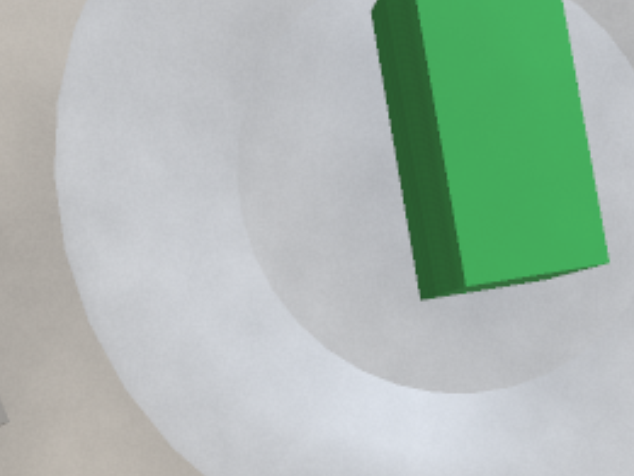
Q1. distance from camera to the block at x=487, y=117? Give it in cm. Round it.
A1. It's roughly 27cm from the lens.

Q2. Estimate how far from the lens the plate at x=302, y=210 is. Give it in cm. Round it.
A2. Depth: 31cm.

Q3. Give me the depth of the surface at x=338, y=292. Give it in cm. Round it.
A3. The depth is 31cm.

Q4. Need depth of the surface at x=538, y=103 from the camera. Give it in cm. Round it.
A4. I'd estimate 27cm.

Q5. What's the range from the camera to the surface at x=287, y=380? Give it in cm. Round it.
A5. Around 30cm.

